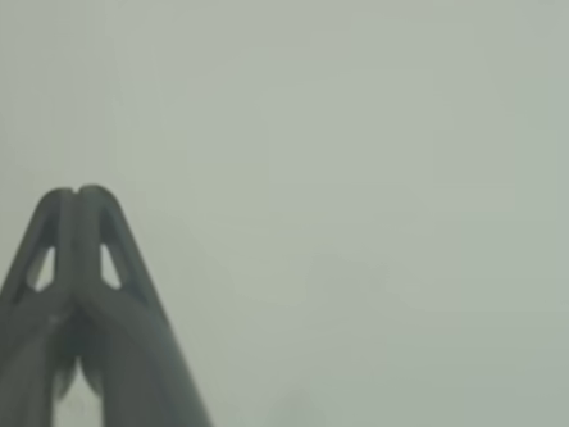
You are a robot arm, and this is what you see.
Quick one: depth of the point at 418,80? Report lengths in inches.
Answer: Roughly 25.3 inches.
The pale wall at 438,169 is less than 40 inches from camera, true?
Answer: Yes
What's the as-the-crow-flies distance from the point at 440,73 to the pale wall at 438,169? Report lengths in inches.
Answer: Just about 4.1 inches.
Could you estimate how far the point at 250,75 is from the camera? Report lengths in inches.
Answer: About 24.0 inches.
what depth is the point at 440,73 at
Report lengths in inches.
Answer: That's 25.4 inches.
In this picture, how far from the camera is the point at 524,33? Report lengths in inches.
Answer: Its depth is about 25.1 inches.
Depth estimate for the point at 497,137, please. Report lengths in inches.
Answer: The camera is 27.3 inches from the point at 497,137.
